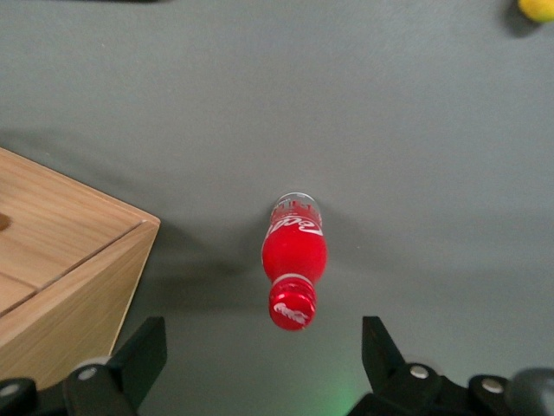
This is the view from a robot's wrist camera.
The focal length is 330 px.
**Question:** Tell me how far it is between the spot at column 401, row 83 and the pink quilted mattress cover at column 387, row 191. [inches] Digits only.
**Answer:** not in the image

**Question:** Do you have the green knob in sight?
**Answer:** no

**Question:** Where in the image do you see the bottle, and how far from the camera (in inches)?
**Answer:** column 294, row 256, 9.2 inches

